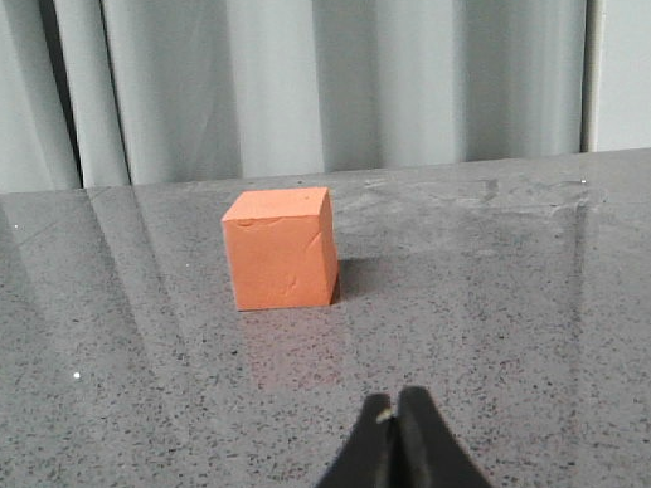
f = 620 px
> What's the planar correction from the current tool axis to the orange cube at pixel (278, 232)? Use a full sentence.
Aligning the claw with the orange cube at pixel (278, 232) in the gripper's frame takes 0.075 m to the left and 0.041 m down.
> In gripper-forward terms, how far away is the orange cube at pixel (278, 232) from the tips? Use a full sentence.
Only counting the approach direction, the orange cube at pixel (278, 232) is forward of the fingertip plane by 0.263 m.
